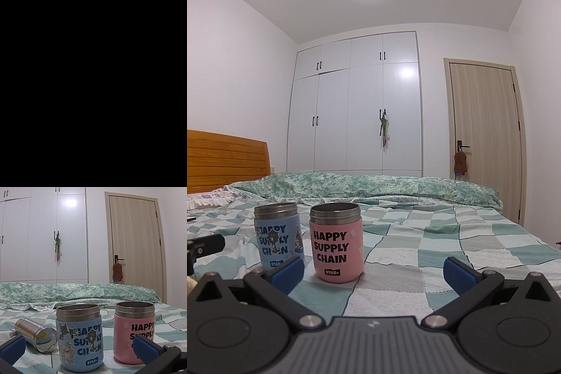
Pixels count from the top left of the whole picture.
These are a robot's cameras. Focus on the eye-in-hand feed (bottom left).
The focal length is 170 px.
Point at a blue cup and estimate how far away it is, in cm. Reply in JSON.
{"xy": [79, 338], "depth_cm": 26.3}
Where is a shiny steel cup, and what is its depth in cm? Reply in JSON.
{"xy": [36, 335], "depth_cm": 36.3}
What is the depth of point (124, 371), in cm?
25.4
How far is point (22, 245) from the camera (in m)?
2.289
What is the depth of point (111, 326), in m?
0.584
